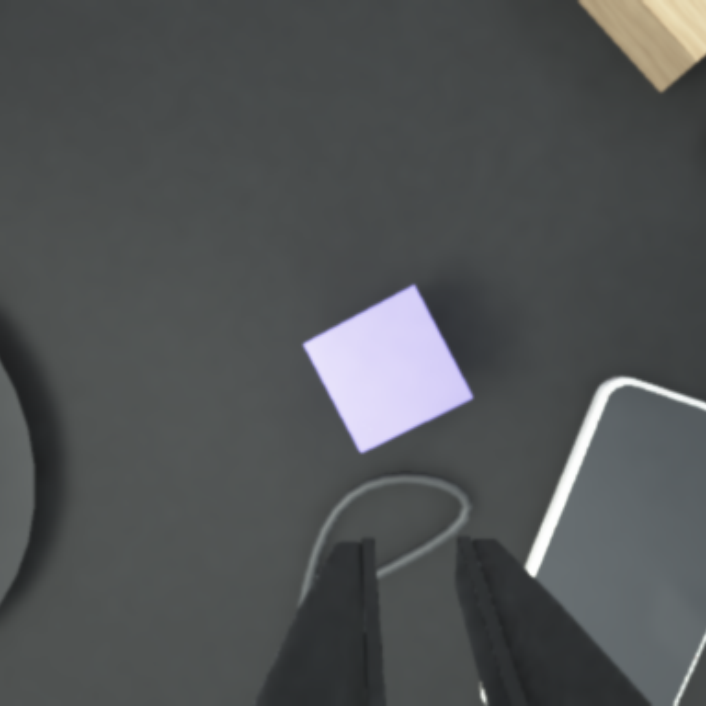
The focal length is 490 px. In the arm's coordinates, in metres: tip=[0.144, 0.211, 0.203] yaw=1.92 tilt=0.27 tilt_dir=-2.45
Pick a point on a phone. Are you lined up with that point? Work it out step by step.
Phone: at (655, 526)
Going straight down, the gripper lands at: (406, 416)
Error right in the image ≈ 0.100 m
Error up in the image ≈ -0.045 m
Image right, in the arm's axes = (cos(yaw), sin(yaw)) = (cos(1.92), sin(1.92)) = (-0.342, 0.940)
Image up, in the arm's axes = (-sin(yaw), cos(yaw)) = (-0.940, -0.342)
Move = error right × image right + error up × image up = 0.100 × (-0.342, 0.940) + (-0.045) × (-0.940, -0.342) = (0.008, 0.109) m
New position = tip + move = (0.144, 0.211) + (0.008, 0.109) = (0.152, 0.320) m
Length of the move = √(0.008² + 0.109²) = 0.109 m
Lined up (within 0.02 m)? 0.109 ≥ 0.02, so no
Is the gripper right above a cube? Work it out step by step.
Cube: at (388, 370)
Going straight down, the gripper lands at: (406, 416)
Error right in the image ≈ -0.006 m
Error up in the image ≈ 0.025 m
Image right, in the arm's axes = (cos(yaw), sin(yaw)) = (cos(1.92), sin(1.92)) = (-0.342, 0.940)
Image up, in the arm's axes = (-sin(yaw), cos(yaw)) = (-0.940, -0.342)
Move = error right × image right + error up × image up = -0.006 × (-0.342, 0.940) + 0.025 × (-0.940, -0.342) = (-0.021, -0.014) m
New position = tip + move = (0.144, 0.211) + (-0.021, -0.014) = (0.123, 0.197) m
Length of the move = √((-0.021)² + (-0.014)²) = 0.025 m
Lined up (within 0.02 m)? 0.025 ≥ 0.02, so no
